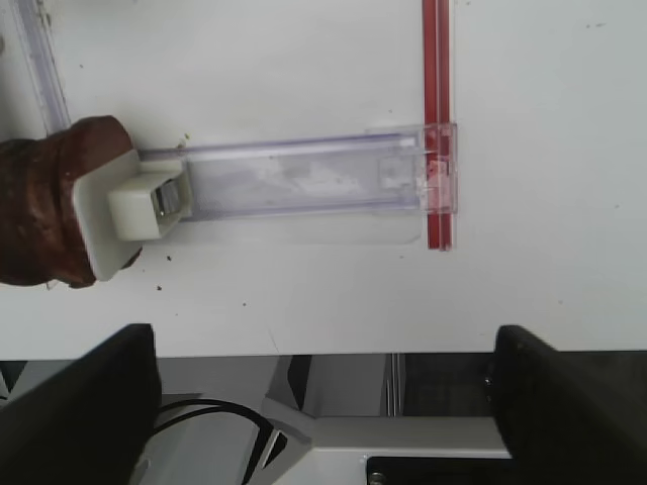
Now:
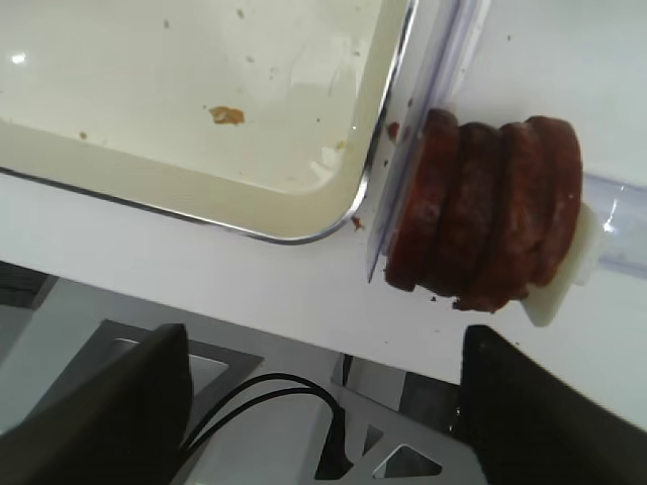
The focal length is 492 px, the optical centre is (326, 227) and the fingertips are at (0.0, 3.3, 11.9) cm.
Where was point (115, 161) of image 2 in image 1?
out of view
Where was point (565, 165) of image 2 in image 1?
[66, 151]
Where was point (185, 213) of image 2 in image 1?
out of view
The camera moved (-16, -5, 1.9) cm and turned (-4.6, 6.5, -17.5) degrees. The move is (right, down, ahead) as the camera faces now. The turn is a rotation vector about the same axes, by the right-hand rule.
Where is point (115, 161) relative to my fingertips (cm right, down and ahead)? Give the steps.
Same point in image 1: out of view, so can't triangulate
Depth by eye ≈ 19.9 cm
Right of the camera ≈ -8.4 cm
Down from the camera ≈ -2.6 cm
From the fingertips = (right, down, depth) - fingertips = (-8.4, -2.6, 19.9) - (0.0, 3.3, 11.9) = (-8.4, -5.9, 8.0) cm
Would closing now pinch that exact spot? no
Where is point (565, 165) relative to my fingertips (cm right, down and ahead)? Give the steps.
Same point in image 1: (66, 151)
Lens distortion: small
Without the rotation = (66, 151) rotated by (4.6, -6.5, 17.5) degrees = (29, 13)
Shift in x = 29 - 565 = -536 px
Pixels from centre = 29 - 326 = -297 px
Depth = (focal length · move right - pixels from centre · move ahead) / shift = (492 · (-16) - (-297) · 1.9) / (-536) = (-7872 - (-564.3)) / (-536) = -7307.7 / (-536) = 13.6 cm
Right of the camera = (x - centre x) · depth / focal length = (565 - 326) · 13.6 / 492 = 6.6 cm
Down from the camera = (y - centre y) · depth / focal length = (165 - 227) · 13.6 / 492 = -1.7 cm
From the fingertips = (right, down, depth) - fingertips = (6.6, -1.7, 13.6) - (0.0, 3.3, 11.9) = (6.6, -5.0, 1.7) cm
Would closing now pinch that exact spot? no
